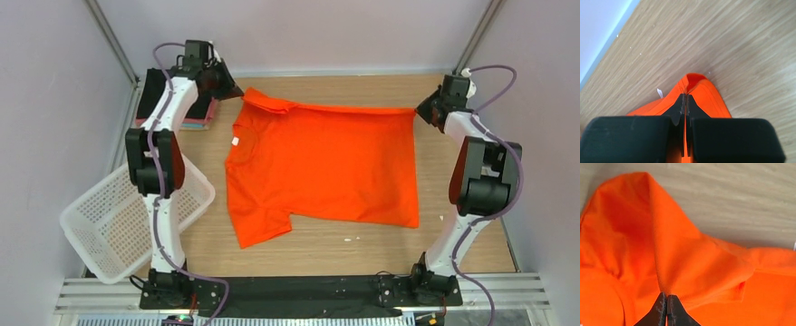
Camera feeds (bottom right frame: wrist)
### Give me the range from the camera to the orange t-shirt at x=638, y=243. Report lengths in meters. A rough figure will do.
approximately 0.26 meters

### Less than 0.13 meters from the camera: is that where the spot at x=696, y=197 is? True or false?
false

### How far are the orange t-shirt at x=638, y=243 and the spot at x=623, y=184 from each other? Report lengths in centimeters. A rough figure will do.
approximately 6 centimeters

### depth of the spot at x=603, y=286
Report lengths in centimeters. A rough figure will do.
approximately 24 centimeters

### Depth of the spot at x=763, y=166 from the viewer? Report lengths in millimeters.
approximately 395 millimeters

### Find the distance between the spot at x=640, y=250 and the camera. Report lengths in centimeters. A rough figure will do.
approximately 26 centimeters

